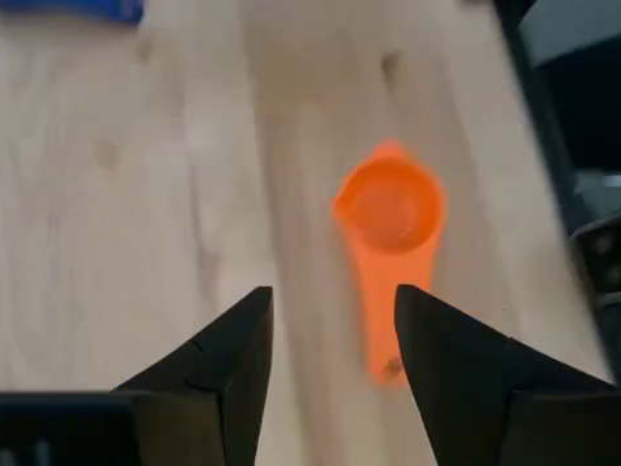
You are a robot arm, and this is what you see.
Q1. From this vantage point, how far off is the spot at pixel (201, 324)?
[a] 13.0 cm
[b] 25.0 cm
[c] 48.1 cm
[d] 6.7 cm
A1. [b]

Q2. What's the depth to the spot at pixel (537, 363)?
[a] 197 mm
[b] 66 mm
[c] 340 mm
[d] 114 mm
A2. [b]

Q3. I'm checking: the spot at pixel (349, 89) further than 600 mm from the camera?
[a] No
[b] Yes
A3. [a]

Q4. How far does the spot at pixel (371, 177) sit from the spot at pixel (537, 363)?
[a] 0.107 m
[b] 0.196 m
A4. [b]

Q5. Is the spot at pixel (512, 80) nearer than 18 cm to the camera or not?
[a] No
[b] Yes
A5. [a]

